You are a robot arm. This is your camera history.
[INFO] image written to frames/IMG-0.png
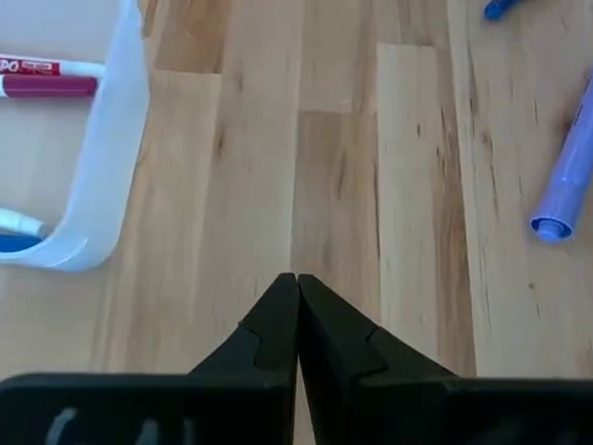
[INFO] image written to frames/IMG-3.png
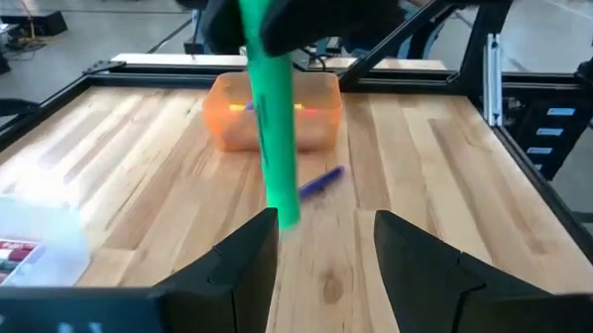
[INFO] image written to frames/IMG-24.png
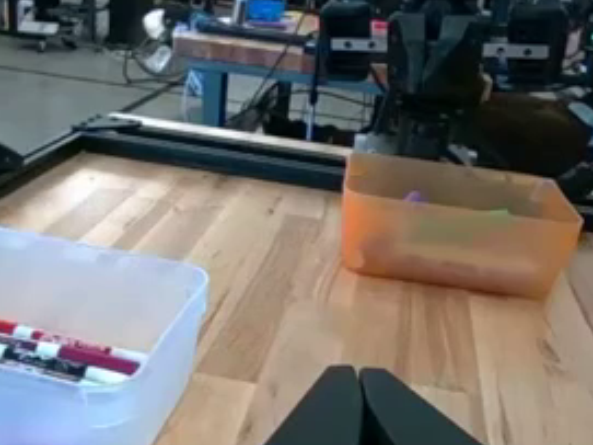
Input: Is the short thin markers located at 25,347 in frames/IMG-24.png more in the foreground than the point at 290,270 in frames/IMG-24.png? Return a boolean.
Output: true
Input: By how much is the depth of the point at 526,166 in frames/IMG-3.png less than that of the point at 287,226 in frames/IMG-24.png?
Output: 22.8 cm
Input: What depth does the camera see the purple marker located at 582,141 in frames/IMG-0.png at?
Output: 21.6 cm
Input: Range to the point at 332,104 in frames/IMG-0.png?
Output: 22.4 cm
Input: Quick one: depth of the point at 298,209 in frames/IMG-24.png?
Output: 69.2 cm
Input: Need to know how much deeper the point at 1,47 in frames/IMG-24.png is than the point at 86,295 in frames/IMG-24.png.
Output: 522.8 cm
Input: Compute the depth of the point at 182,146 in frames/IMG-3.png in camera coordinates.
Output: 47.2 cm
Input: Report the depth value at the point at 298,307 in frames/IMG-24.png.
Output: 50.2 cm
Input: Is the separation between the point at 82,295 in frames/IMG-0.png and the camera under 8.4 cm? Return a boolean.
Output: false
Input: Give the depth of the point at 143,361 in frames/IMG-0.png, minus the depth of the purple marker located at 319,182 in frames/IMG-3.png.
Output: -22.4 cm
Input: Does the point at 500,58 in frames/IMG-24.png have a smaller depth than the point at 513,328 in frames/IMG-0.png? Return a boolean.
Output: false
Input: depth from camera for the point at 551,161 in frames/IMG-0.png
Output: 22.6 cm
